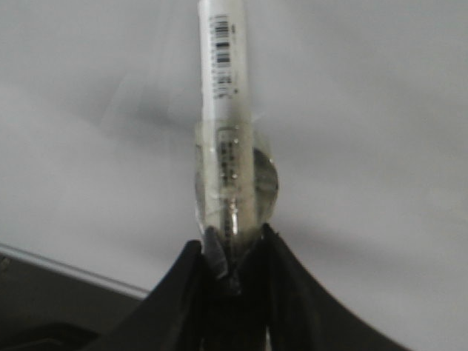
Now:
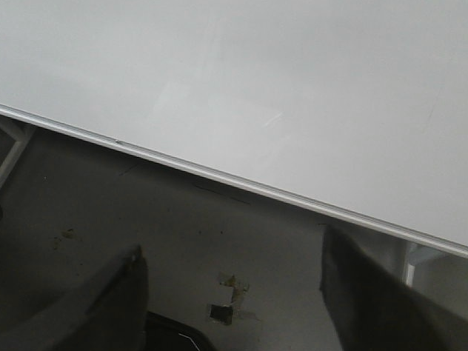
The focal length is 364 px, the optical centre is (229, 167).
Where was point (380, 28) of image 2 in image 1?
[440, 140]
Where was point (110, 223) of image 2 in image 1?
hidden
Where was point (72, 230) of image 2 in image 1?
hidden
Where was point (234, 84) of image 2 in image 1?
[145, 196]
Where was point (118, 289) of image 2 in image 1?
on the gripper
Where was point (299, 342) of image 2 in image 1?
out of view
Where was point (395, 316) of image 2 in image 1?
on the gripper
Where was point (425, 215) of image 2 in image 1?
out of view
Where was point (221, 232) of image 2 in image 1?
hidden
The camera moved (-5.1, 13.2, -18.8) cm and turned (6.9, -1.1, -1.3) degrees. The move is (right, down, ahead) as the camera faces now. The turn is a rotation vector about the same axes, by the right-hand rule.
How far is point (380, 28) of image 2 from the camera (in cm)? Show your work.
Match in image 1: (440, 140)
Lens distortion: small
Without the rotation = (440, 140) rotated by (-6.9, 1.1, 1.3) degrees = (449, 189)
Disparity in y = 189 - 28 = 161 px
Pixels from centre = 189 - 167 = 22 px
Depth = (focal length × move down - pixels from centre × move ahead) / disparity = (364 × 13.2 - 22 × (-18.8)) / 161 = (4804.8 - (-413.6)) / 161 = 5218.4 / 161 = 32.4 cm
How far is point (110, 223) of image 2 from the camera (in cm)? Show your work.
Match in image 1: hidden, so can't triangulate
Estimated depth ≈ 115.4 cm
